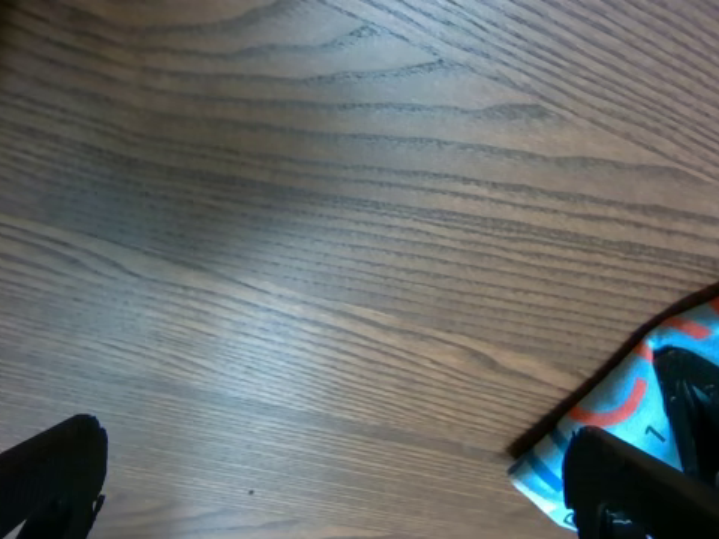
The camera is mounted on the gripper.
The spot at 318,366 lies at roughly 10.2 inches from the camera.
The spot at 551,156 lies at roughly 8.8 inches from the camera.
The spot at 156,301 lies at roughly 8.9 inches from the camera.
